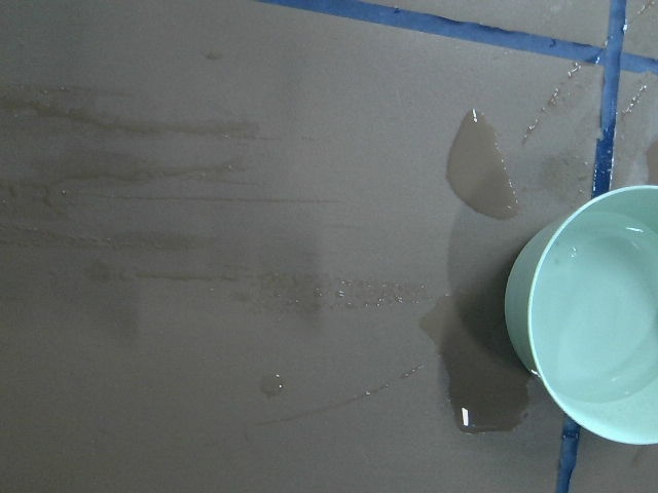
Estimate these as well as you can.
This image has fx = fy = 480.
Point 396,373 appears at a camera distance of 0.253 metres.
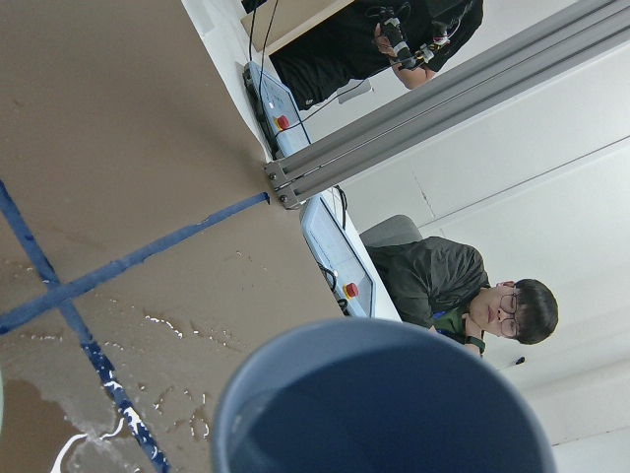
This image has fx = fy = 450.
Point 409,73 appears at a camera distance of 1.539 metres.
